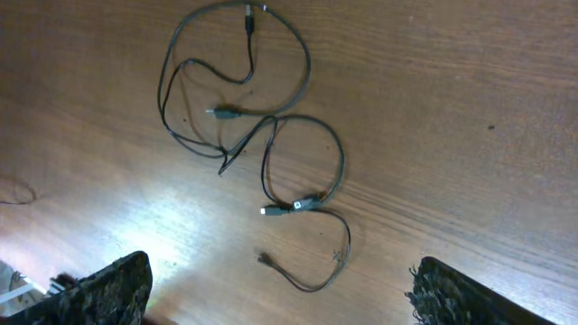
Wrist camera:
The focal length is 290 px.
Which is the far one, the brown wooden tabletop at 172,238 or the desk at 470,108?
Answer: The brown wooden tabletop
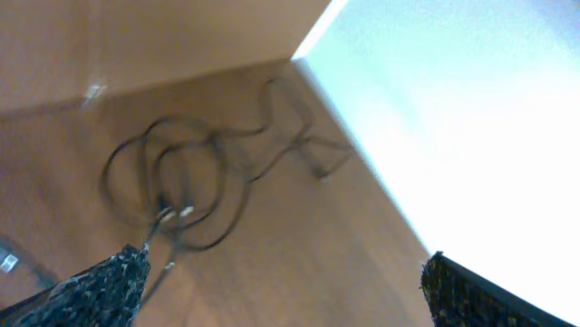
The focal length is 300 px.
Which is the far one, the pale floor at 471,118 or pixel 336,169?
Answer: Pixel 336,169
